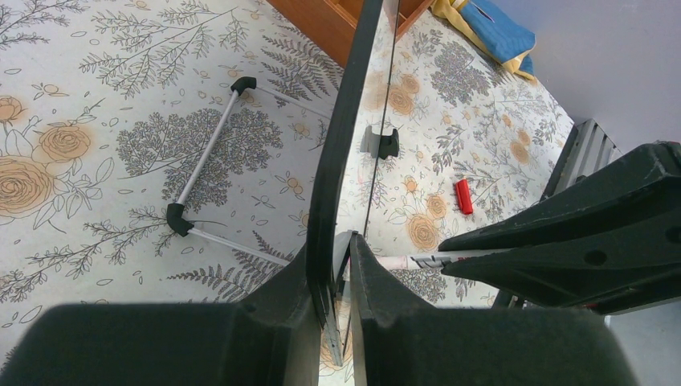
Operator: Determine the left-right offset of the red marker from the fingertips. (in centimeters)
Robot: 14.1 right
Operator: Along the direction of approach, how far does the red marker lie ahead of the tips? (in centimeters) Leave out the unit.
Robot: 18.1
